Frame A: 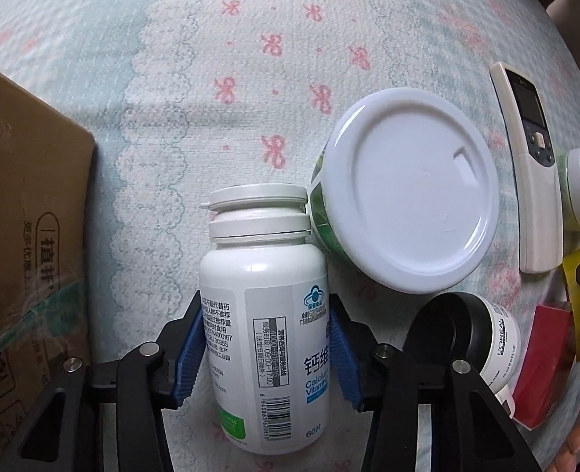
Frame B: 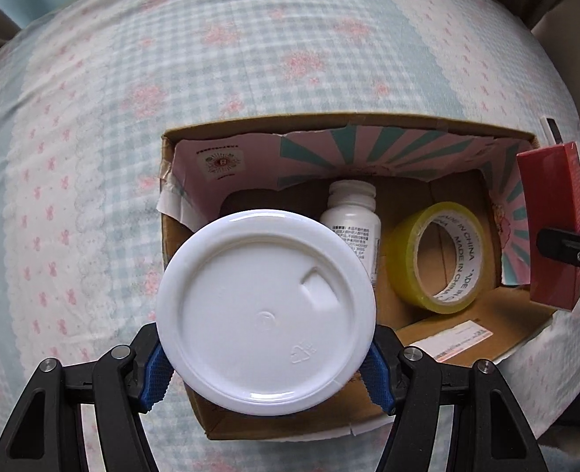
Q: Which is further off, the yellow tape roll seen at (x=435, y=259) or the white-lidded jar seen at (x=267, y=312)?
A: The farther one is the yellow tape roll.
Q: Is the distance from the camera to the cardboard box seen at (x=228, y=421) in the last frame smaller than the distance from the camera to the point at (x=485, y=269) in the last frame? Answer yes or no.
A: yes
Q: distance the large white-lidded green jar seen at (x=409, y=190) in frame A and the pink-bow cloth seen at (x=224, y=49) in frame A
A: roughly 115 millimeters
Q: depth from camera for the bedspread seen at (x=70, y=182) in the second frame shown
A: It's roughly 208 millimeters from the lens.
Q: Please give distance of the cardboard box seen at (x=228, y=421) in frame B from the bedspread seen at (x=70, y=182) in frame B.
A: I'd say 266 millimeters.
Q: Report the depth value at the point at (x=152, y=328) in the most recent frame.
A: Maybe 85 millimeters.
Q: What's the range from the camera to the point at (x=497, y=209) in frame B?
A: Estimated at 236 millimeters.
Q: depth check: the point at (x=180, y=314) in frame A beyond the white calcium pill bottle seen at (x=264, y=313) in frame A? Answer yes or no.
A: yes
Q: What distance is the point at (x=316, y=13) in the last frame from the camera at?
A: It's 263 millimeters away.
